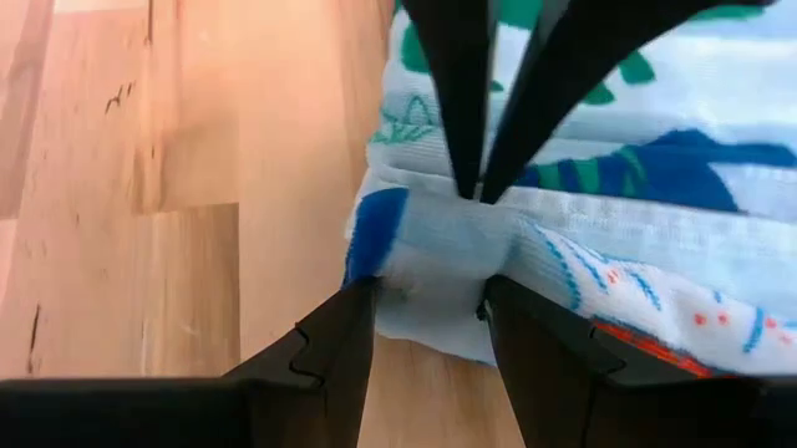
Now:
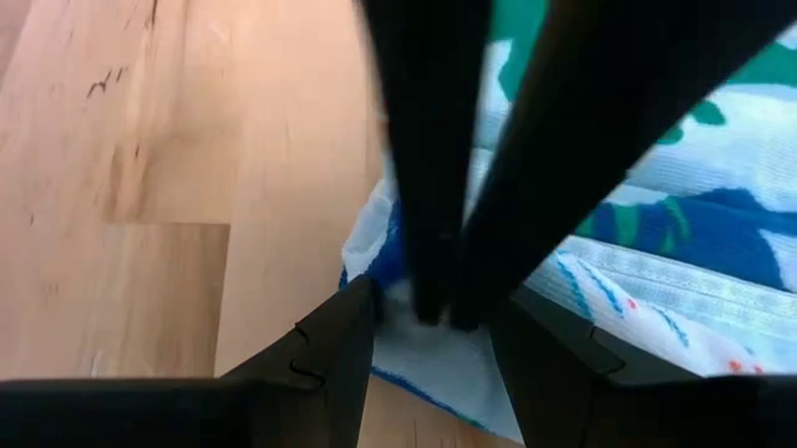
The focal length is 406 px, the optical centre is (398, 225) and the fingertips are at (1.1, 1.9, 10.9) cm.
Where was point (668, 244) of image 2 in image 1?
[628, 187]
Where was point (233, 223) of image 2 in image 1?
[240, 202]
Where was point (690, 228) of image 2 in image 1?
[646, 171]
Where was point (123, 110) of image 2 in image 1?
[137, 118]
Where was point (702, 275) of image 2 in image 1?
[663, 210]
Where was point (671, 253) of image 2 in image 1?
[633, 194]
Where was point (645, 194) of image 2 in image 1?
[602, 147]
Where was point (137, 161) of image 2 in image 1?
[154, 160]
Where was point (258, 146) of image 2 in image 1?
[253, 135]
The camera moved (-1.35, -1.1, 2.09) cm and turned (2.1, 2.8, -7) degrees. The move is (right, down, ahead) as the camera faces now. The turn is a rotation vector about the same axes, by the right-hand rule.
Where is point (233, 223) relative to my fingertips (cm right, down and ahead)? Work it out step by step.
In image 1: (240, 202)
Lens distortion: small
With the camera's turn undone = (240, 202) rotated by (-2.1, -2.8, 7) degrees = (220, 196)
Shift in y = 196 − 223 = -27 px
Pixels from centre = 196 − 225 = -29 px
Depth = (focal length × move down − pixels from centre × move ahead) ÷ shift = (406 × (-1.1) − (-29) × 2.09) ÷ (-27) = (-446.6 − (-60.61)) ÷ (-27) = -385.99 ÷ (-27) = 14.3 cm
Right of the camera = (x − centre x) × depth ÷ focal length = (233 − 398) × 14.3 ÷ 406 = -5.8 cm
Down from the camera = (y − centre y) × depth ÷ focal length = (223 − 225) × 14.3 ÷ 406 = -0.1 cm
From the fingertips = (right, down, depth) − fingertips = (-5.8, -0.1, 14.3) − (1.1, 1.9, 10.9) = (-6.9, -2.0, 3.4) cm
Would the fingertips close on that exact spot? no
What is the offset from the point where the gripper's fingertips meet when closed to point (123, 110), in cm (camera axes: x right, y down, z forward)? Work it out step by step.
In image 1: (137, 118)
Lens distortion: small
With the camera's turn undone = (137, 118) rotated by (-2.1, -2.8, 7) degrees = (126, 98)
Shift in y = 98 − 110 = -12 px
Pixels from centre = 98 − 225 = -127 px
Depth = (focal length × move down − pixels from centre × move ahead) ÷ shift = (406 × (-1.1) − (-127) × 2.09) ÷ (-12) = (-446.6 − (-265.43)) ÷ (-12) = -181.17 ÷ (-12) = 15.1 cm
Right of the camera = (x − centre x) × depth ÷ focal length = (123 − 398) × 15.1 ÷ 406 = -10.2 cm
Down from the camera = (y − centre y) × depth ÷ focal length = (110 − 225) × 15.1 ÷ 406 = -4.3 cm
From the fingertips = (right, down, depth) − fingertips = (-10.2, -4.3, 15.1) − (1.1, 1.9, 10.9) = (-11.3, -6.2, 4.2) cm
Would the fingertips close on that exact spot? no
